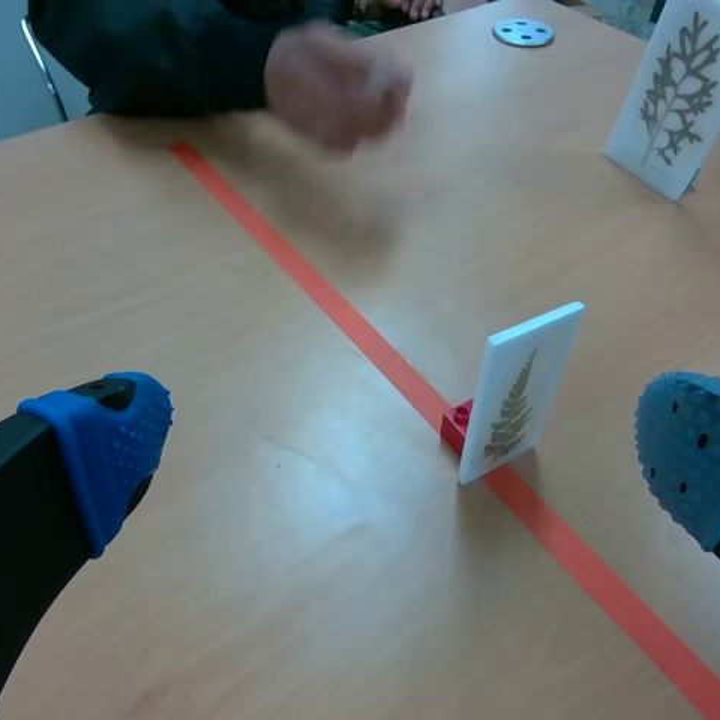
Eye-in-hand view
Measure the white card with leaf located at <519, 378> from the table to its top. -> approx. 0.101 metres
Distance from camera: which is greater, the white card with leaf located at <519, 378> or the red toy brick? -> the red toy brick
